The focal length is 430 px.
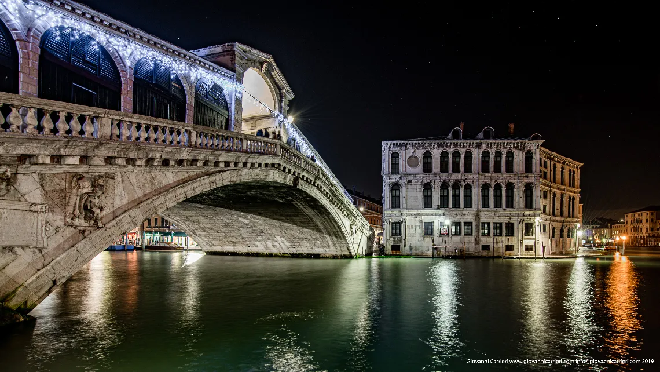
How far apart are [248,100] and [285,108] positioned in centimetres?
271

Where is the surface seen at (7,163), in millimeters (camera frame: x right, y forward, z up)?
(-6170, 8242, 426)

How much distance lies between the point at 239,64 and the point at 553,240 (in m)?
34.2

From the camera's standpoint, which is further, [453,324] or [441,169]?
[441,169]

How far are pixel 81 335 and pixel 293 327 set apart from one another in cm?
466

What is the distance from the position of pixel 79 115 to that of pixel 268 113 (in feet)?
55.3

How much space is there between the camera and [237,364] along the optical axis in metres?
7.76

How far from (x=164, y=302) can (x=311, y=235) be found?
56.2ft

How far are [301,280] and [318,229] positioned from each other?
975cm

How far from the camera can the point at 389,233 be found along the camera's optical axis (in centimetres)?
3731

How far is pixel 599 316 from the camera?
11797 millimetres

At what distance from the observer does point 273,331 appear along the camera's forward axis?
9969 mm

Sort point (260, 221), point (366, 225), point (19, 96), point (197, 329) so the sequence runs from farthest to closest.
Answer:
1. point (366, 225)
2. point (260, 221)
3. point (197, 329)
4. point (19, 96)

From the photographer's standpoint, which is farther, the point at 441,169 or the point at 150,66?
the point at 441,169

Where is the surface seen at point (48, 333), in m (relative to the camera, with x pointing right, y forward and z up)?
(-6.17, 9.47, -3.24)

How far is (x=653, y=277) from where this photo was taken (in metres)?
22.0

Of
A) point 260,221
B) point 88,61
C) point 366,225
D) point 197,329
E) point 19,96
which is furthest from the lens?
point 366,225

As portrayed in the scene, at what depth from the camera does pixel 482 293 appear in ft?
51.4

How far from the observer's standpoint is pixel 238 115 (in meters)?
20.7

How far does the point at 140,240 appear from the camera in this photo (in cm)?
5509

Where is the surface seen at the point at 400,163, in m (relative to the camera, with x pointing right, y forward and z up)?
(6.13, 37.25, 1.98)

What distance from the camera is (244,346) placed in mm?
8828

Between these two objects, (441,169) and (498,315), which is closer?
(498,315)
